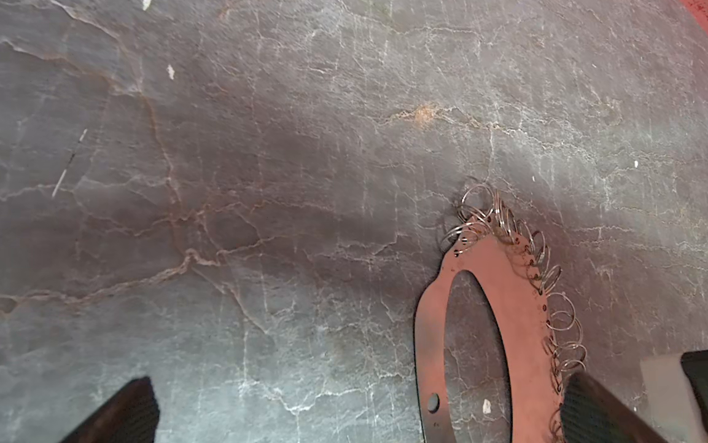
Q1. Depth to the spot at (21,356), please. A rough figure will do. Say it as you would aloud.
A1. One hundred forty millimetres.

Q2. Depth to the spot at (702,310), please. A rough figure will do. Say it as you would aloud.
A2. Four hundred thirty-one millimetres.

Q3. Depth to the spot at (48,393), please. A rough figure will do. Say it as you would aloud.
A3. One hundred forty-three millimetres.

Q4. Depth to the spot at (285,133), please. A rough figure will do. Say it as you would aloud.
A4. One hundred ninety-six millimetres.

Q5. Depth to the spot at (637,26), please. A rough figure will do. Say it as you would aloud.
A5. Four hundred thirty-seven millimetres.

